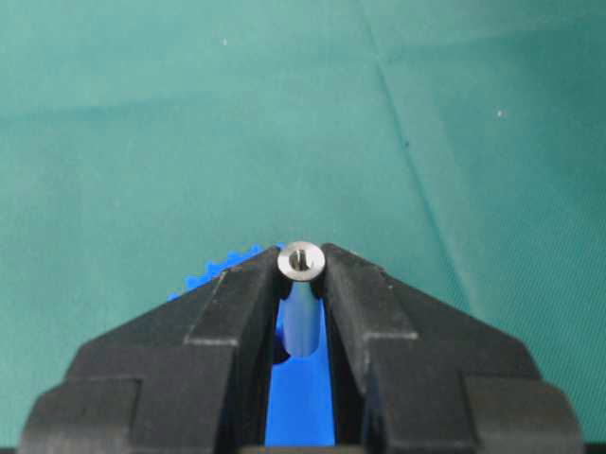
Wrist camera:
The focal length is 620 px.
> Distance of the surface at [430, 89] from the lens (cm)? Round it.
Maybe 27 cm.
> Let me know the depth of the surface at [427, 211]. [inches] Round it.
10 in, roughly.
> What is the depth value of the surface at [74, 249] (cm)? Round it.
Maybe 25 cm.
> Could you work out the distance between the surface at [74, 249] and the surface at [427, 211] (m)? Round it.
About 0.14 m apart.
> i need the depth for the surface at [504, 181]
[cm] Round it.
Estimated at 25 cm.
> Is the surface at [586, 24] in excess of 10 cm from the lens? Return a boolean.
true
